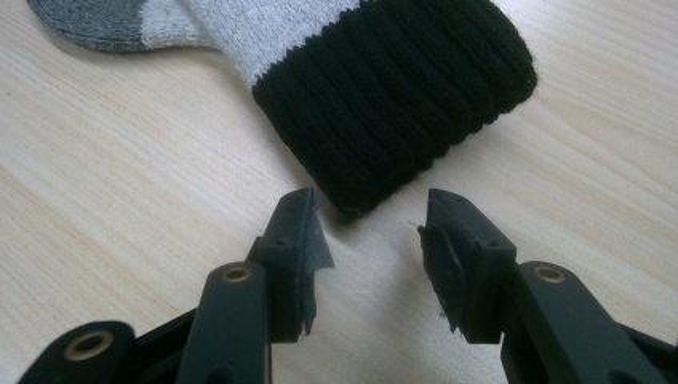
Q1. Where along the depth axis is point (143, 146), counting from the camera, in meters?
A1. 0.130 meters

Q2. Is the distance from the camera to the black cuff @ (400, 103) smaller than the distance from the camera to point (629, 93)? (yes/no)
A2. yes

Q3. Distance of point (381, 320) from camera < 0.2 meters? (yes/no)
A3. yes

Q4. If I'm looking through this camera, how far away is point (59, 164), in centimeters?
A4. 12.5 centimeters

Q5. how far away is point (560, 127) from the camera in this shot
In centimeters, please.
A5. 14.1 centimeters

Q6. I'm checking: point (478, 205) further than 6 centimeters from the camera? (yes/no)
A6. yes

